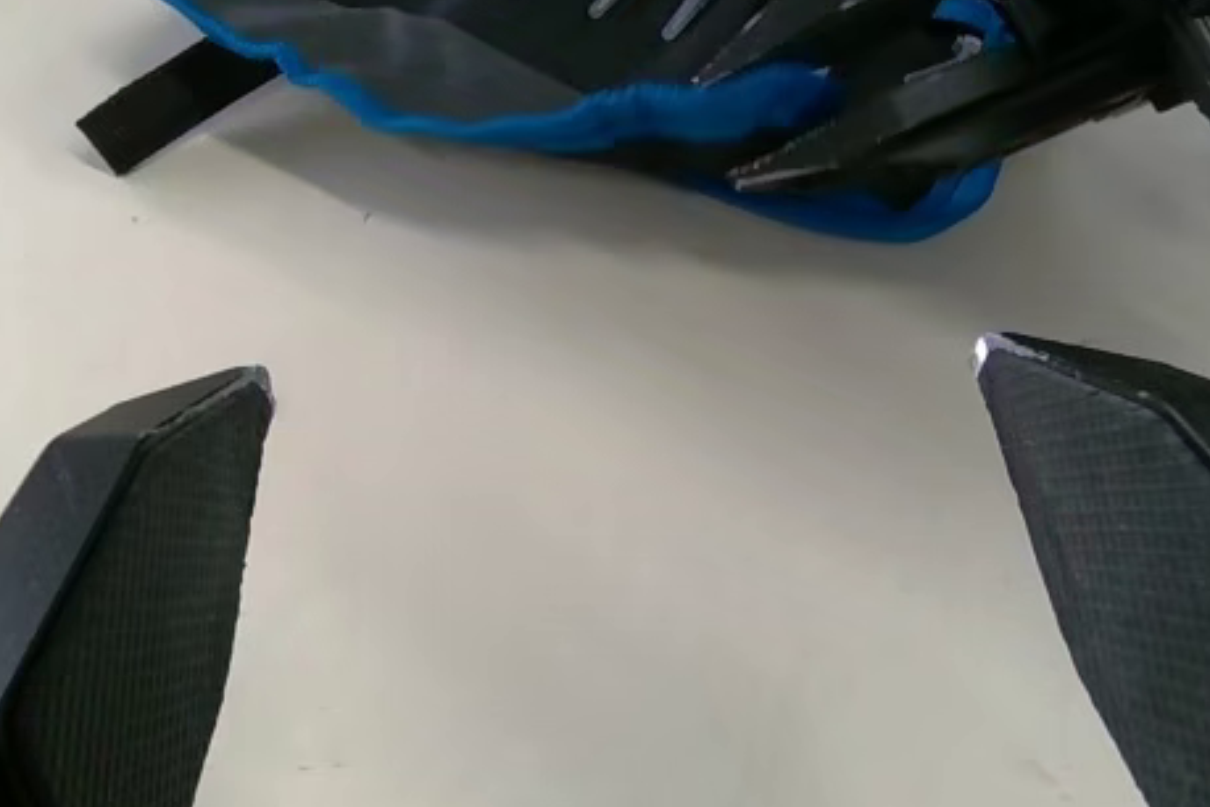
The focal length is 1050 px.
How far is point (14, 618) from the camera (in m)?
0.061
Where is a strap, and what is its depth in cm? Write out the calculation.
Location: (175, 98)
Endpoints: (93, 151), (242, 56)
Size in pixels = sqrt((242 - 93)**2 + (151 - 56)**2) = 177 px
True size ~ 4.1 cm
Depth = focal length * true size / size in pixels = 1050 * 4.1 / 177 = 24.3 cm
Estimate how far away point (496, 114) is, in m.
0.231
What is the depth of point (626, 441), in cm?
19.1
